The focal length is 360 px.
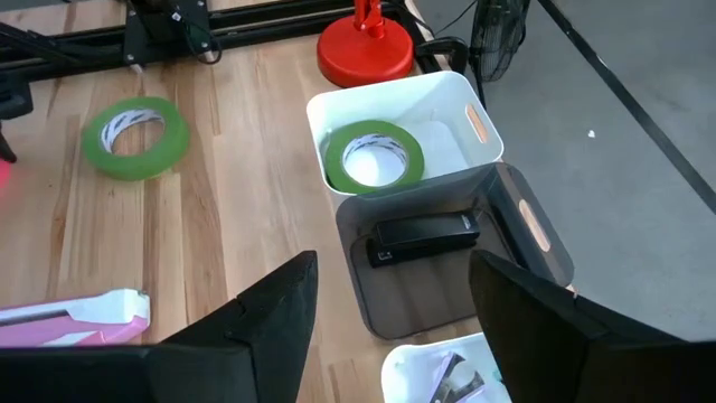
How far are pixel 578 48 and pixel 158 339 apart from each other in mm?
2317

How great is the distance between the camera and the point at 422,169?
436 mm

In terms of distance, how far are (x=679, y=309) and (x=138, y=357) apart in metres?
1.693

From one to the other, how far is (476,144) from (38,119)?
1.974ft

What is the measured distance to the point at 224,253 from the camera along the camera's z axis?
411 millimetres

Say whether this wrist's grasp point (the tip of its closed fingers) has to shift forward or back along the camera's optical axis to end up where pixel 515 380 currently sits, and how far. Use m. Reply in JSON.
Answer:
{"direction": "back", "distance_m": 0.028}

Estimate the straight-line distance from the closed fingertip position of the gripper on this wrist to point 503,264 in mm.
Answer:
30

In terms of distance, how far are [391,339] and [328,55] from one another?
403 mm

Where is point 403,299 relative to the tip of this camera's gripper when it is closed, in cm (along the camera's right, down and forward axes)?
(3.1, 8.5, 27.7)

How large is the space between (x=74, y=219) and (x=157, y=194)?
9.7 centimetres

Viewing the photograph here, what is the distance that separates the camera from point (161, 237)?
0.420 m

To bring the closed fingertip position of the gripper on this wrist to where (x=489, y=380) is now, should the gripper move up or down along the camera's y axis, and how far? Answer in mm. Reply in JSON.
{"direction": "down", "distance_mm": 150}

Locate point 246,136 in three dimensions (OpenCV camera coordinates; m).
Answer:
(-0.162, -0.091, 0.495)

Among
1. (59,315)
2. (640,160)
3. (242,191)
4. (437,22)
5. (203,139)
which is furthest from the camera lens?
(437,22)

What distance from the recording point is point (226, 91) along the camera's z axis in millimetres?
536

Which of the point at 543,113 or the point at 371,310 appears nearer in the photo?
the point at 371,310

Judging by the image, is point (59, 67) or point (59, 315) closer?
point (59, 315)

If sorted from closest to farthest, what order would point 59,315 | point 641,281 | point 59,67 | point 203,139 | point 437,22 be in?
point 59,315 < point 203,139 < point 59,67 < point 641,281 < point 437,22

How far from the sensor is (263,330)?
0.062 m

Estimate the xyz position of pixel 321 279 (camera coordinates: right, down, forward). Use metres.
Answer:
(-0.047, 0.085, 0.399)

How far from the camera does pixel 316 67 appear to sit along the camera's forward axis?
0.563 m

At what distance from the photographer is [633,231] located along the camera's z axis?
1399mm

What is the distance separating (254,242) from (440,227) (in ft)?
0.693

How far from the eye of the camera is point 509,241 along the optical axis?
0.407 m

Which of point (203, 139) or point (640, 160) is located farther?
point (640, 160)

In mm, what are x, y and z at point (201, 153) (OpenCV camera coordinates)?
(-216, -64, 479)

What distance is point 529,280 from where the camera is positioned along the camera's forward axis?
83 millimetres
